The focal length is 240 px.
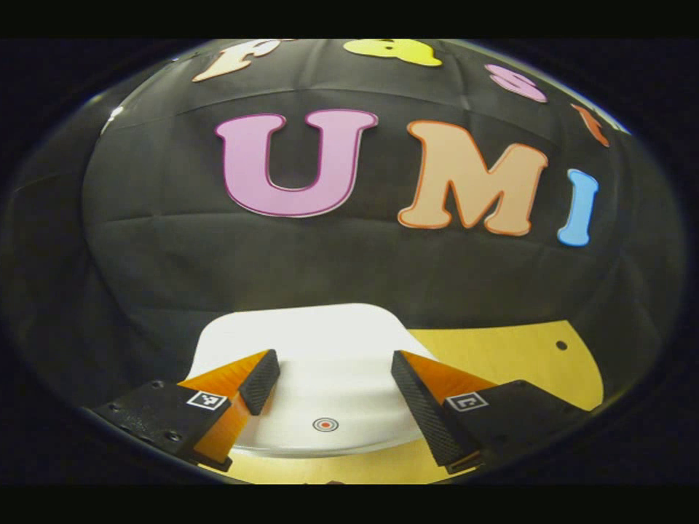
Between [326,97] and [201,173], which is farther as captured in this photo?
[201,173]

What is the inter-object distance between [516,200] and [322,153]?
41.9cm

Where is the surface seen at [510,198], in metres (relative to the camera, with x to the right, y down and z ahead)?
(0.348, -0.156, 0.387)

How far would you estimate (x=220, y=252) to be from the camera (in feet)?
1.537

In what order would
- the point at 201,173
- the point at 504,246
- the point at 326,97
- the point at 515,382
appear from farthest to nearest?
1. the point at 504,246
2. the point at 201,173
3. the point at 326,97
4. the point at 515,382

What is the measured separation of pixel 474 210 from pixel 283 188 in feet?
1.276

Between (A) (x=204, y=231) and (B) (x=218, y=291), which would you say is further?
(B) (x=218, y=291)

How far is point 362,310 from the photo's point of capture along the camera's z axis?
0.808 ft

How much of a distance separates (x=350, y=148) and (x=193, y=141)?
13.39 inches

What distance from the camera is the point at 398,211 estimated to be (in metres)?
0.433

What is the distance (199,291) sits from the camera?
1.685ft

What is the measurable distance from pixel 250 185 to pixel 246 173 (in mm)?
29

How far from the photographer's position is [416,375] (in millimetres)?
106

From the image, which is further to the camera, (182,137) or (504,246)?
(504,246)

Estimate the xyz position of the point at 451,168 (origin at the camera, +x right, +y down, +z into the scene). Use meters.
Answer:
(0.194, -0.201, 0.372)

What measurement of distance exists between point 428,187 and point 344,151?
17.5 cm

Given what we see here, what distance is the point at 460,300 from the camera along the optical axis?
55.4cm

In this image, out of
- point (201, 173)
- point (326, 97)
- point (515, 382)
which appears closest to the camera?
point (515, 382)

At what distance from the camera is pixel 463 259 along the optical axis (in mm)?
486

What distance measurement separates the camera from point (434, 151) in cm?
35.7

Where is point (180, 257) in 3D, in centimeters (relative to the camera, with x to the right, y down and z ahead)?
(-41.9, -1.5, 46.0)

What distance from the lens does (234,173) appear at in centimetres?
38.8

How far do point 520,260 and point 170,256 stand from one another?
90.0 centimetres
